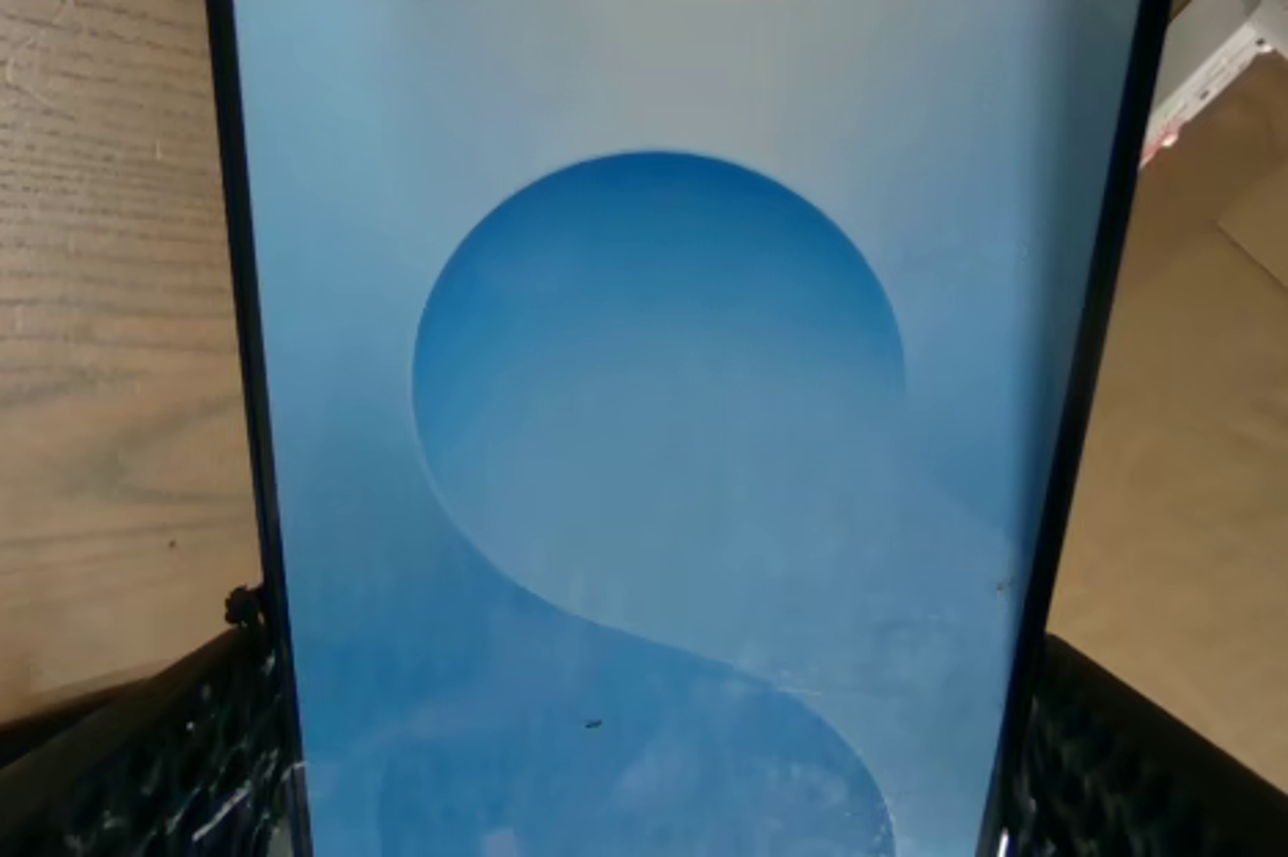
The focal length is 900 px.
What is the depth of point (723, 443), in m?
0.08
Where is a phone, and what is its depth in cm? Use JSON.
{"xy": [679, 127], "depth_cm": 7.1}
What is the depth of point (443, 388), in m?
0.08
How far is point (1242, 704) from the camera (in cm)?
74.8
